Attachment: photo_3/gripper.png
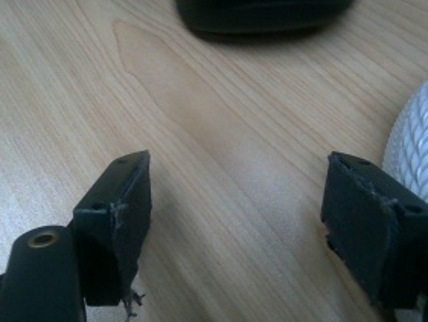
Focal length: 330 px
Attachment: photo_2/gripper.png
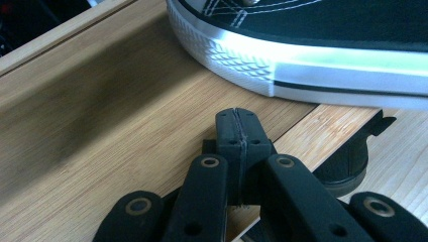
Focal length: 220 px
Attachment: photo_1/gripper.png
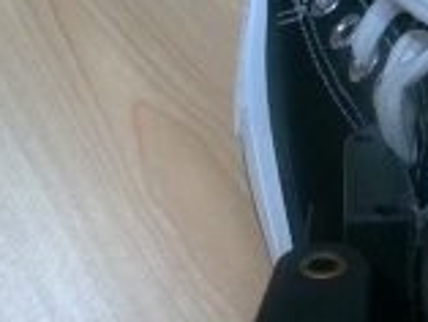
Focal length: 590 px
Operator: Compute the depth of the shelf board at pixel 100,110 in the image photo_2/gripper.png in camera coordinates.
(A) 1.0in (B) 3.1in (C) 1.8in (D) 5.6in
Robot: (D)
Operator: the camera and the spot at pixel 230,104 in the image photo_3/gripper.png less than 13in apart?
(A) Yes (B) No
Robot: (A)
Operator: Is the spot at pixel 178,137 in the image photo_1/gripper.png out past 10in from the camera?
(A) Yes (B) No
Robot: (B)
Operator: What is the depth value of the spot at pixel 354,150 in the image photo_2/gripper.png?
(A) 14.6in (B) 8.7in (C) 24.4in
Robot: (B)
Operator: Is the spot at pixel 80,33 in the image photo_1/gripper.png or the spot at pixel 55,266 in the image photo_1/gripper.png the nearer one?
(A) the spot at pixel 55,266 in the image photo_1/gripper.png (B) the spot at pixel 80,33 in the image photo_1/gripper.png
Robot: (A)
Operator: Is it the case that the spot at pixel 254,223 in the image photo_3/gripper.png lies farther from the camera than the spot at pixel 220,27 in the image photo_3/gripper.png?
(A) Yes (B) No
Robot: (B)
